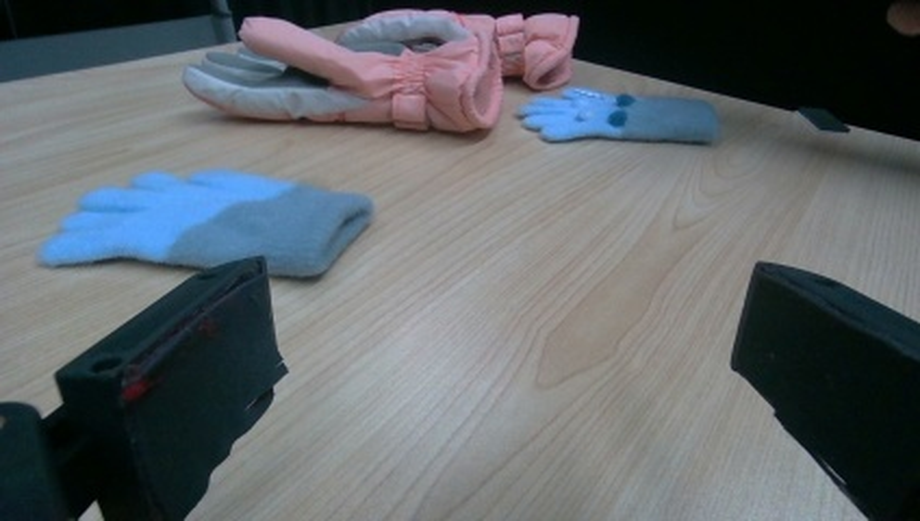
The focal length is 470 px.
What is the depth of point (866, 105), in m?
0.389
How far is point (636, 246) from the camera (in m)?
0.224
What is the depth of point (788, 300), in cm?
7.8
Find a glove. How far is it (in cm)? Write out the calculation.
Position in the image: (218, 218)
Edges: (69, 215), (362, 228)
Size in pixels = √((362 − 69)² + (228 − 215)²) = 293 px
Physical size ≈ 13.5 cm
Distance = focal length × physical size / size in pixels = 470 × 13.5 / 293 = 21.7 cm
